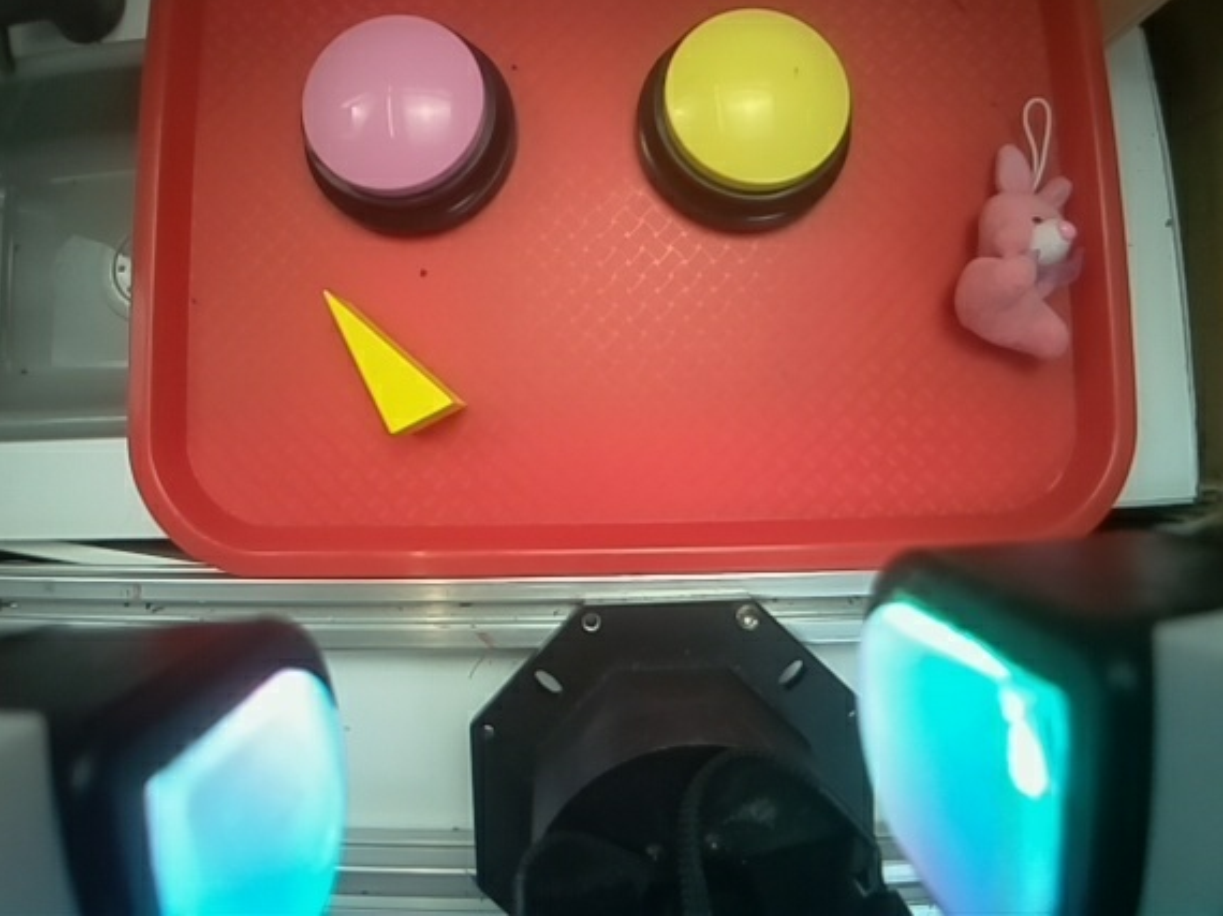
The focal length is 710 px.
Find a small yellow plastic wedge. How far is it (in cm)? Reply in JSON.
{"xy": [393, 370], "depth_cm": 28.5}
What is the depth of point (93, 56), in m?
0.31
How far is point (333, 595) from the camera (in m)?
0.29
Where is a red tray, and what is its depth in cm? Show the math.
Position in the image: (640, 509)
Endpoints: (136, 232), (1121, 232)
Size in the image = 1121 - 136 = 985 px
Real size ~ 41.8 cm
Depth = focal length * real size / size in the image = 710 * 41.8 / 985 = 30.1 cm
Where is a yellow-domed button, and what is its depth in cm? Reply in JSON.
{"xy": [758, 97], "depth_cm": 26.9}
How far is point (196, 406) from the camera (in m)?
0.30
